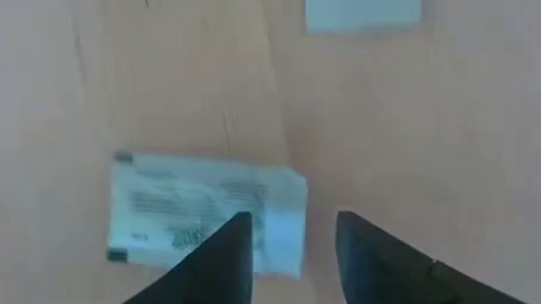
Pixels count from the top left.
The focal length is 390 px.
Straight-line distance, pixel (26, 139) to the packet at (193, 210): 6 centimeters.
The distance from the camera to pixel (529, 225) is 12 centimeters.
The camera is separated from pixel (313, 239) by 12 centimeters.
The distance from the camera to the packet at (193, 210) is 12 centimeters.
